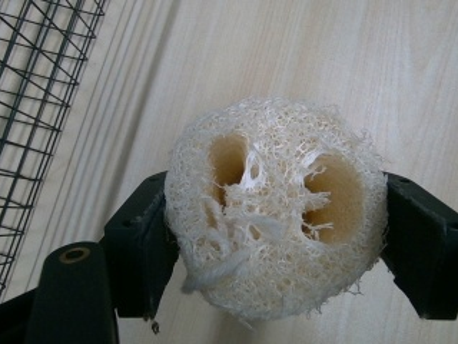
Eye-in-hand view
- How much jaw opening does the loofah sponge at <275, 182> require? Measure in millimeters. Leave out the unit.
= 59
